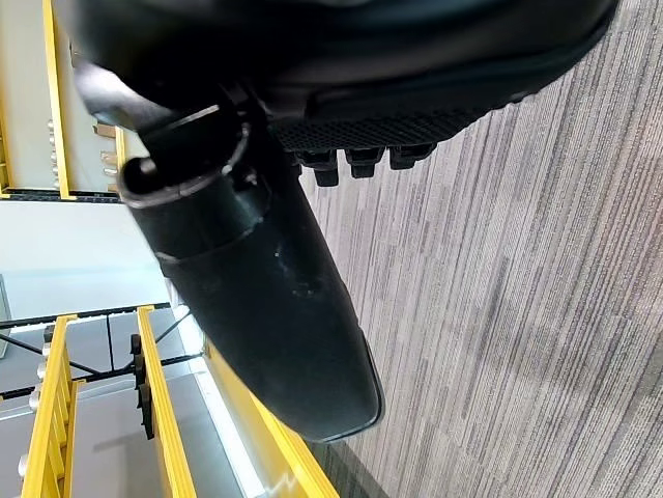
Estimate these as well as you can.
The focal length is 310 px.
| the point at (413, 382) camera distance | 90.0 centimetres |
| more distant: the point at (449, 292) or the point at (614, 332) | the point at (449, 292) |
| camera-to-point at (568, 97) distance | 56.6 centimetres |
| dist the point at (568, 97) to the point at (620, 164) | 15.5 centimetres |
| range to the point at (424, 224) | 85.0 centimetres |
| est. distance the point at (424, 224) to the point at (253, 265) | 83.3 centimetres |
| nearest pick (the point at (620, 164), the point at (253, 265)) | the point at (253, 265) |
